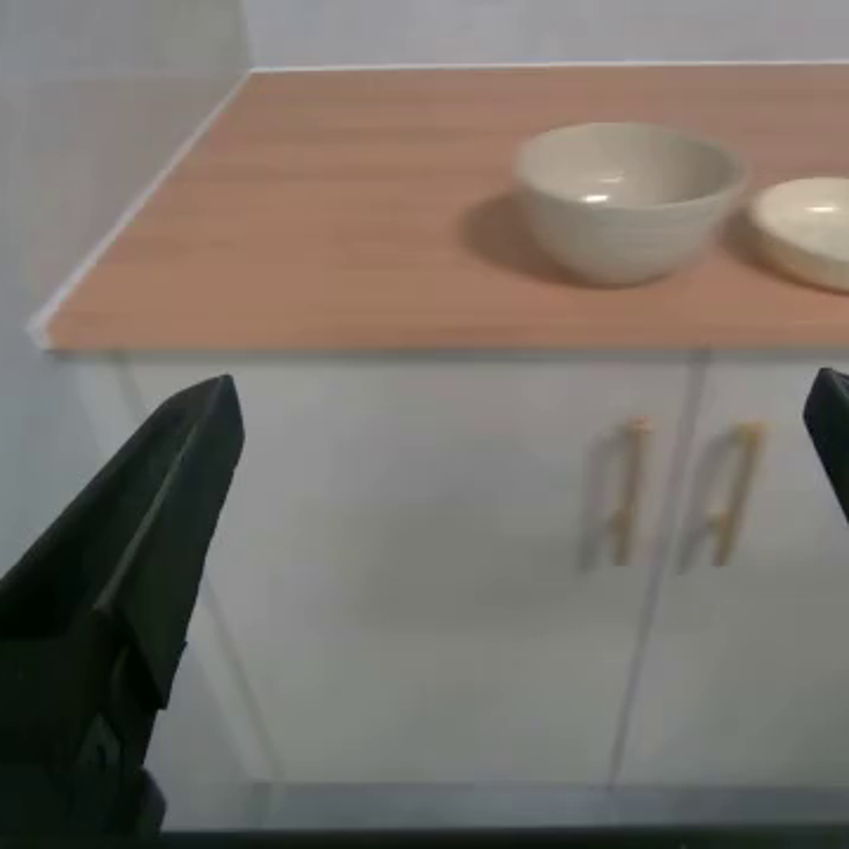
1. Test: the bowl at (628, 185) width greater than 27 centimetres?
no
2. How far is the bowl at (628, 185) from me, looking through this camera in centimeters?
~54.9 centimetres
